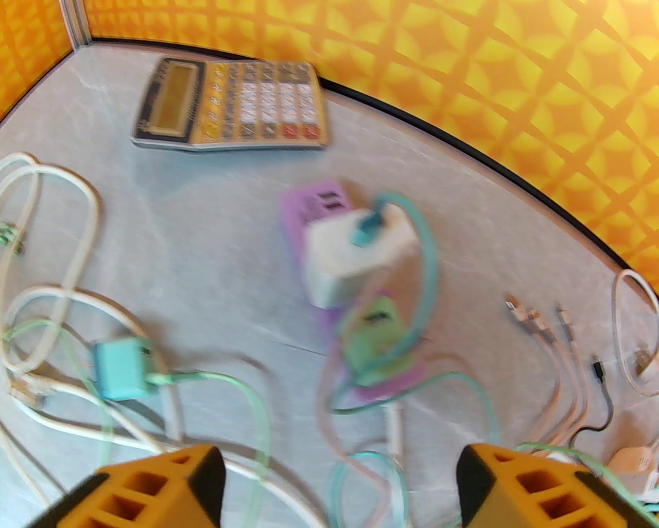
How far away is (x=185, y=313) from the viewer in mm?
240

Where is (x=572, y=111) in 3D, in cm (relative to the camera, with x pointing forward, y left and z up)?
(22.9, -22.6, 16.1)

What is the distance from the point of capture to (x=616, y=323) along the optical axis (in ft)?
0.96

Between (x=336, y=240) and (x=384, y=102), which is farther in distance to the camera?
(x=384, y=102)

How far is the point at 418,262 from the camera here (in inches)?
11.05

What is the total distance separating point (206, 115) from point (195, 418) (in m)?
0.26

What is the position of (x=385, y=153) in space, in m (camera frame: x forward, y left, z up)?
(0.320, -0.053, 0.126)

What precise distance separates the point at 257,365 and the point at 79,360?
0.15 m

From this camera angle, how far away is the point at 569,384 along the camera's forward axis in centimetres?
25.8

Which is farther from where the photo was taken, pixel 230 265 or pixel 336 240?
pixel 230 265

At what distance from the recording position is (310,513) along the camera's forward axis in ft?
0.65

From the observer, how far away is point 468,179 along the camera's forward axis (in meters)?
0.32

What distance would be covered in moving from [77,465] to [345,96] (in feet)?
1.46

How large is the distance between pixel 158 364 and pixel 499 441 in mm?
270

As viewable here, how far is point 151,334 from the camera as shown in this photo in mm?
230

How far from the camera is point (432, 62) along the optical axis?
0.881 feet

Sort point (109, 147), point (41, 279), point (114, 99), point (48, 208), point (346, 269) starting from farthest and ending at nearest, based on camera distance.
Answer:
point (114, 99) → point (109, 147) → point (48, 208) → point (41, 279) → point (346, 269)

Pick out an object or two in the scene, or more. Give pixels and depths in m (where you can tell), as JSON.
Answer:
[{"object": "white plug", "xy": [354, 252], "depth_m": 0.176}, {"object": "teal cable", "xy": [431, 258]}, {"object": "green plug", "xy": [373, 330], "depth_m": 0.175}]
